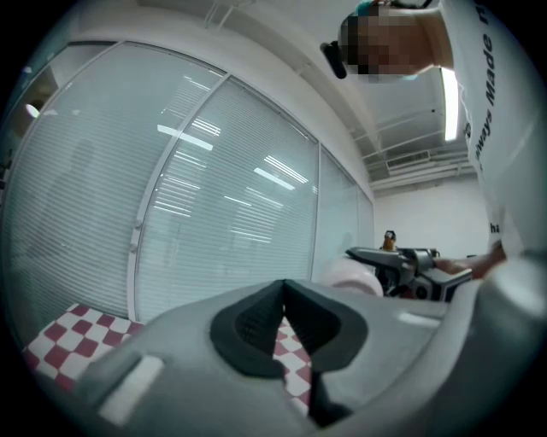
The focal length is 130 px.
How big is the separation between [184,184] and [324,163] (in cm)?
127.6

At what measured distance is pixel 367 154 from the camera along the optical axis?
93.12 inches

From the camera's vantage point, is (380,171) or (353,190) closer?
(353,190)

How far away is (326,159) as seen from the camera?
4.399 ft

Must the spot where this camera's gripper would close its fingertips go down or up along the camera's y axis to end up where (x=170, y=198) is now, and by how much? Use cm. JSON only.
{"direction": "up", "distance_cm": 13.3}

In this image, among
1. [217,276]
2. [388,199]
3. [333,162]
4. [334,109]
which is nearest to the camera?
[217,276]

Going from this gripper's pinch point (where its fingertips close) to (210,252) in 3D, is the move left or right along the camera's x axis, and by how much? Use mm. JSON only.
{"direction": "left", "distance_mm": 326}

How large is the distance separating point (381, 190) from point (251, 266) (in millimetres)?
3320

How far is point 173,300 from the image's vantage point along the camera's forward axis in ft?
1.335

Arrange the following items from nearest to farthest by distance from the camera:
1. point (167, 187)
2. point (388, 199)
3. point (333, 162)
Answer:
point (167, 187) → point (333, 162) → point (388, 199)

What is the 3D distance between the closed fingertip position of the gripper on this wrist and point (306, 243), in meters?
0.885

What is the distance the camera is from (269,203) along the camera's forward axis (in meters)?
0.793

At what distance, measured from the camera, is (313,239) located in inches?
39.55

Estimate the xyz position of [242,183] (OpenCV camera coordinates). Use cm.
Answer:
(-20.4, -19.0, 69.3)

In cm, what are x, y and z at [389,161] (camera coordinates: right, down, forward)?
(216.0, -107.9, 193.6)

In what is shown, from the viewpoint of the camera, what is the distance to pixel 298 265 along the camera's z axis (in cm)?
88.5

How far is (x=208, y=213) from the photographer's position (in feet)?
1.854

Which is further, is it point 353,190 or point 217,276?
point 353,190

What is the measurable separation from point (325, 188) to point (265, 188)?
27.34 inches

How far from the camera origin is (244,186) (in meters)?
0.697

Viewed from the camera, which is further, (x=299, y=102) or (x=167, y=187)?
(x=299, y=102)

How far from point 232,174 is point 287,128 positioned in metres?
0.724

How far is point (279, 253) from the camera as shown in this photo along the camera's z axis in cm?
79.1

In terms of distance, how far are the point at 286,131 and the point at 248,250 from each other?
39.01 inches

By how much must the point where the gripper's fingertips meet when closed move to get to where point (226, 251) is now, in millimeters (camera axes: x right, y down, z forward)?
(-267, 118, 486)

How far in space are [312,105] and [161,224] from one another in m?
1.918

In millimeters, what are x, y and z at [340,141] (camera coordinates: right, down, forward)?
(925, -1134, 1653)
